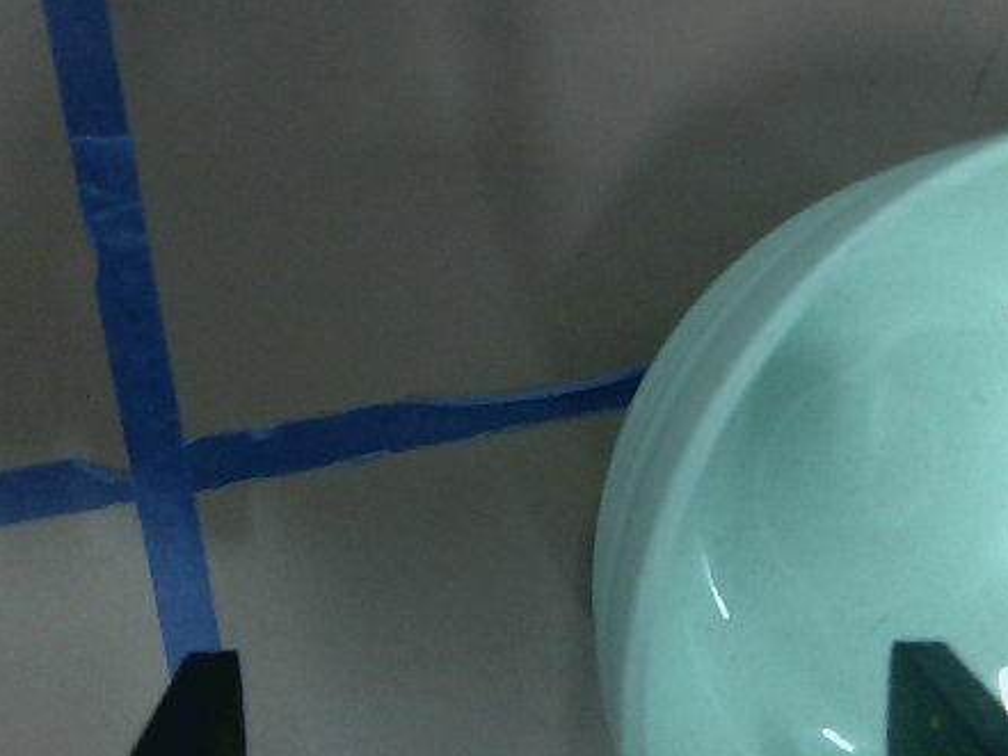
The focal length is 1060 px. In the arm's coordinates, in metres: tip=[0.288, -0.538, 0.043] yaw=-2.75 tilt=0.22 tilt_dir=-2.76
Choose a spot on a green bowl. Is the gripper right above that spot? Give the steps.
Green bowl: at (920, 428)
Going straight down, the gripper lands at: (496, 568)
Error right in the picture ≈ 0.086 m
Error up in the picture ≈ 0.022 m
Picture right, in the arm's axes = (cos(yaw), sin(yaw)) = (cos(-2.75), sin(-2.75)) = (-0.924, -0.382)
Picture up, in the arm's axes = (-sin(yaw), cos(yaw)) = (0.382, -0.924)
Move = error right · picture right + error up · picture up = 0.086 · (-0.924, -0.382) + 0.022 · (0.382, -0.924) = (-0.071, -0.053) m
Target = tip + move = (0.288, -0.538) + (-0.071, -0.053) = (0.217, -0.591) m
Distance to move = √((-0.071)² + (-0.053)²) = 0.089 m
Lined up (within 0.02 m)? 0.089 ≥ 0.02, so no
